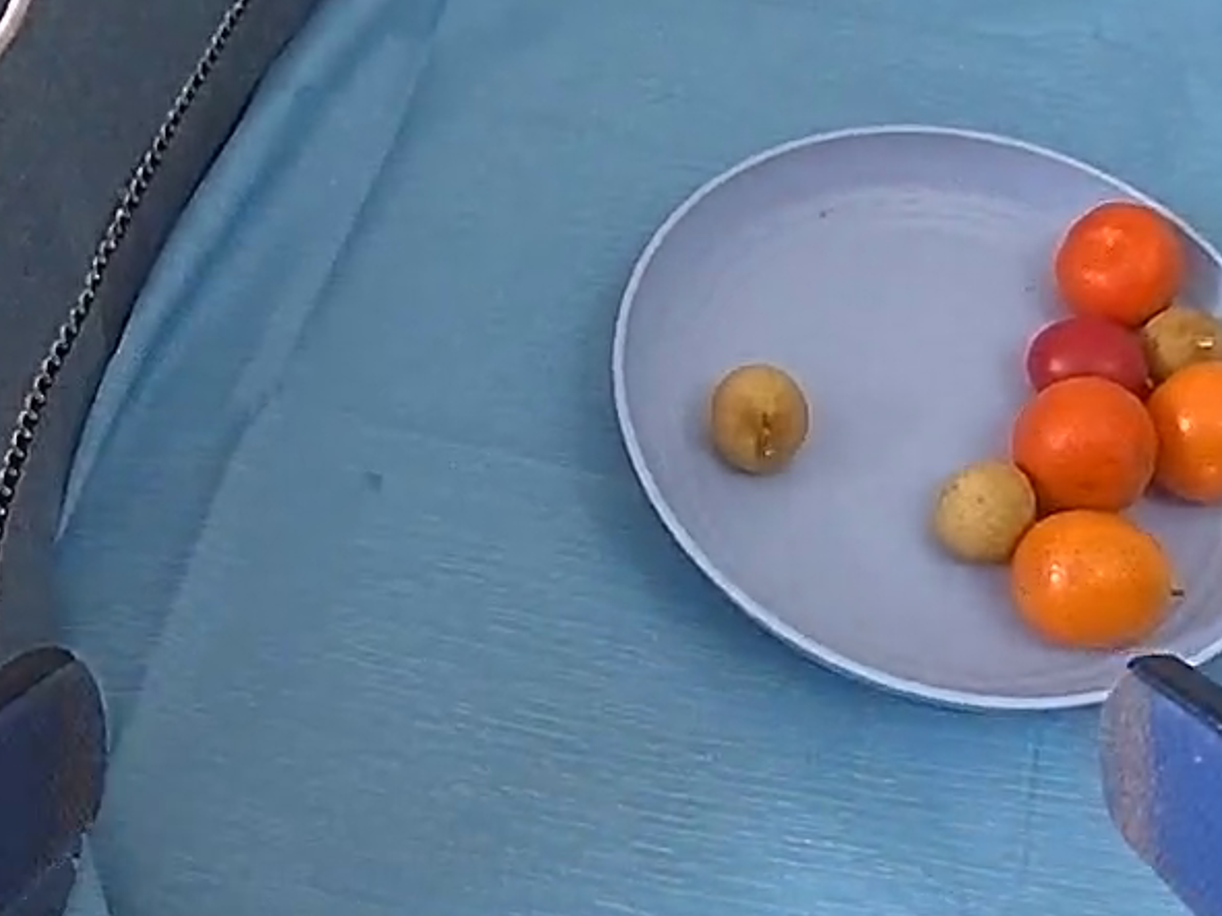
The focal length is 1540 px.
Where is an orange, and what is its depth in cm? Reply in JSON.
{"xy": [1086, 571], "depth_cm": 36.3}
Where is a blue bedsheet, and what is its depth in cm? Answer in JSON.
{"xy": [466, 786], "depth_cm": 35.1}
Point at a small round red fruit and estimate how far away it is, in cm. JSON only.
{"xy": [1074, 346], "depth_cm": 41.7}
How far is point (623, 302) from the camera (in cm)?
45.0
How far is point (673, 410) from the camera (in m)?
0.41
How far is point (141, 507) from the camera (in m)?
0.40
